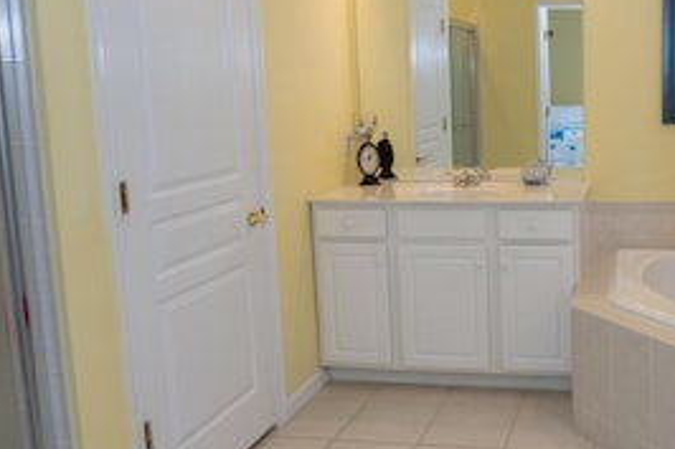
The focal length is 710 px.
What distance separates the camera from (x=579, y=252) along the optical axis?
113 inches

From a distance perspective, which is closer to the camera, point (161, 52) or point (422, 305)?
point (161, 52)

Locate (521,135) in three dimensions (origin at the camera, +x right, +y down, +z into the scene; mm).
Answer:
(892, -426, 3297)

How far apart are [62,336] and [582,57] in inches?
90.4

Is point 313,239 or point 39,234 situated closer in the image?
point 39,234

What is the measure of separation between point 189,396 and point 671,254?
1940 millimetres

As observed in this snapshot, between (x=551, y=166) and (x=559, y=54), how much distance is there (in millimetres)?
530

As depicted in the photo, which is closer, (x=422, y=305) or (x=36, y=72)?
(x=36, y=72)

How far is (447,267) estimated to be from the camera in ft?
10.1

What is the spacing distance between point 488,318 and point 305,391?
0.85 m

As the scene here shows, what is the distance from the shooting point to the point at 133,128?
2.22 metres

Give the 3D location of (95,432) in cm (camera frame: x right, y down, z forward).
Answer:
(-60, 54, 217)

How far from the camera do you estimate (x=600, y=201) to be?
3.16 m

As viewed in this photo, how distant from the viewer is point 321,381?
3410 millimetres

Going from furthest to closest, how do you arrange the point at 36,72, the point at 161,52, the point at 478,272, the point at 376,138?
1. the point at 376,138
2. the point at 478,272
3. the point at 161,52
4. the point at 36,72

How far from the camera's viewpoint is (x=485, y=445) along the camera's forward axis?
2696mm

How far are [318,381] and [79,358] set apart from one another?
145cm

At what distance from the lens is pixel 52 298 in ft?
6.73

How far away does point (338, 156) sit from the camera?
11.5ft

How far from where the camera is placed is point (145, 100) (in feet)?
7.42

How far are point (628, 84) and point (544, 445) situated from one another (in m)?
1.61

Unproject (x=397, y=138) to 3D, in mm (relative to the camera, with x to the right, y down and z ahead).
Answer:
(319, -434, 3562)

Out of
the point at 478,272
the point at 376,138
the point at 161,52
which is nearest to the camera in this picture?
the point at 161,52
